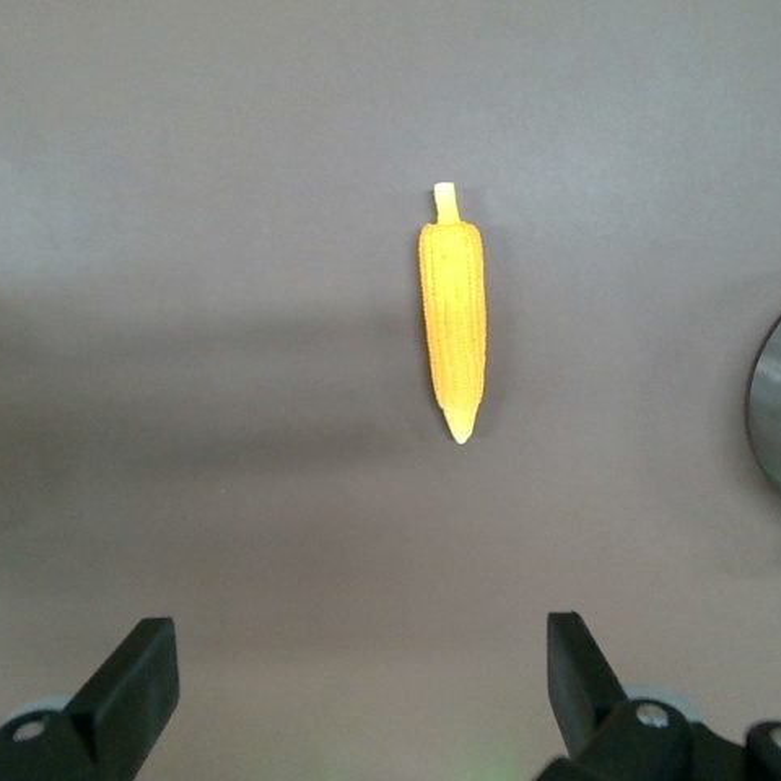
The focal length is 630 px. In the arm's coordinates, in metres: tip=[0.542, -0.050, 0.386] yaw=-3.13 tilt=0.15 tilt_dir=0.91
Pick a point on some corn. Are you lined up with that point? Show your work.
Corn: at (451, 244)
Spot straight below the gripper: (430, 358)
Gap right in the image ≈ 0.018 m
Gap up in the image ≈ 0.095 m
Image right, in the arm's axes = (cos(yaw), sin(yaw)) = (cos(-3.13), sin(-3.13)) = (-1.000, -0.012)
Image up, in the arm's axes = (-sin(yaw), cos(yaw)) = (0.012, -1.000)
Move = gap right × image right + gap up × image up = 0.018 × (-1.000, -0.012) + 0.095 × (0.012, -1.000) = (-0.017, -0.095) m
Goal = tip + move = (0.542, -0.050) + (-0.017, -0.095) = (0.525, -0.145) m
Distance to move = √((-0.017)² + (-0.095)²) = 0.097 m
Lined up (within 0.02 m)? 0.097 ≥ 0.02, so no
